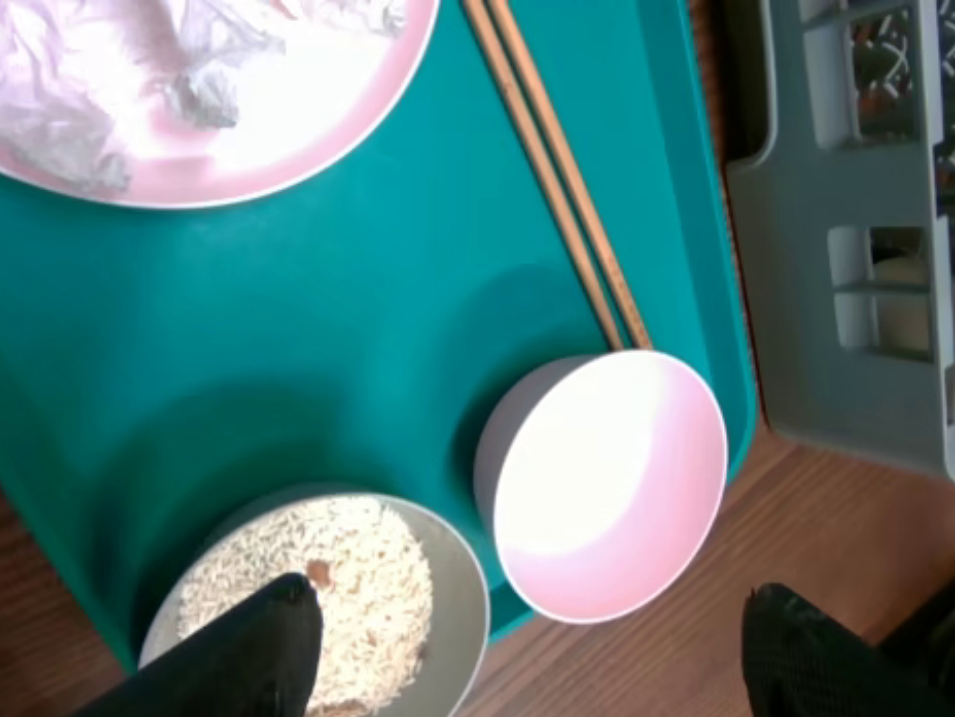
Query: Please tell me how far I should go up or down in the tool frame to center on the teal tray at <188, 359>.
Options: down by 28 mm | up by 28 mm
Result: down by 28 mm
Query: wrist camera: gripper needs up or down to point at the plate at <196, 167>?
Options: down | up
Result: up
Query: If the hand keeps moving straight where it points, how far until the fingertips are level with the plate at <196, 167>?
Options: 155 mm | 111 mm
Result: 155 mm
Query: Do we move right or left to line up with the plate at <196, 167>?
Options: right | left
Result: left
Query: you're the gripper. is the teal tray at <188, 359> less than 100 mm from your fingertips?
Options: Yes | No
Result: No
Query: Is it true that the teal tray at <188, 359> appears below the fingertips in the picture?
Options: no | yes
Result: no
